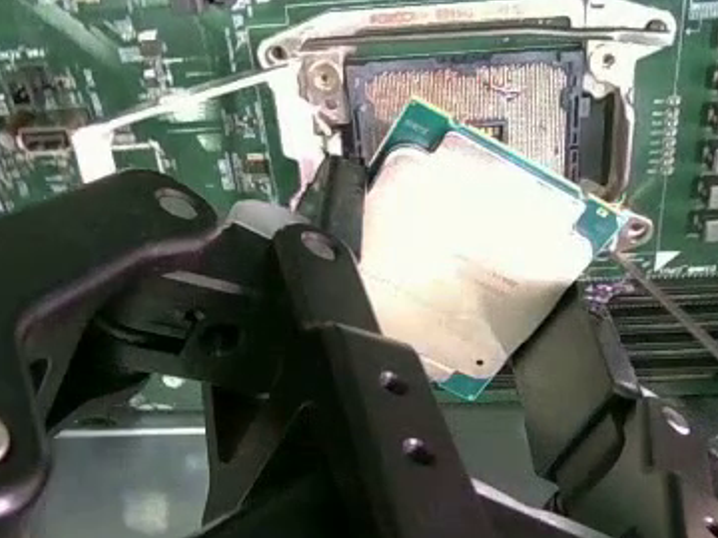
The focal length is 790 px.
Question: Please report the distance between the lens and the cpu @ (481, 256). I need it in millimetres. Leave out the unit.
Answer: 145

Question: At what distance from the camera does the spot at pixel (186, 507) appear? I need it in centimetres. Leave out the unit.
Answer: 23.8

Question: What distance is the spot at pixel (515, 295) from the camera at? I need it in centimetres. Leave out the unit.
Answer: 14.9

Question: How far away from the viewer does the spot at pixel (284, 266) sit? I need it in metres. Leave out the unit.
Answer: 0.104

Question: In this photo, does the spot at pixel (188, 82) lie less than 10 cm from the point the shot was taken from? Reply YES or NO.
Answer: NO.

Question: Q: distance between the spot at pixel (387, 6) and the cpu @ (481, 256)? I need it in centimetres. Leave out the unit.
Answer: 8.0

